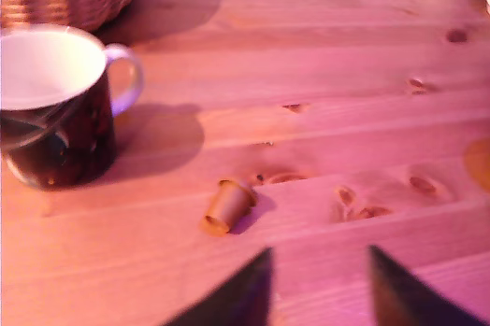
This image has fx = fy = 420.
Taking its longest dimension, the toppled coffee capsule measures about 40 mm.
Of the toppled coffee capsule and the counter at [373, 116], the one farther from the camera is the counter.
The span of the toppled coffee capsule from edge to edge is 24 mm.
The distance separating the dark mug at [57, 106] and the toppled coffee capsule at [229, 205] is roughly 115 mm.
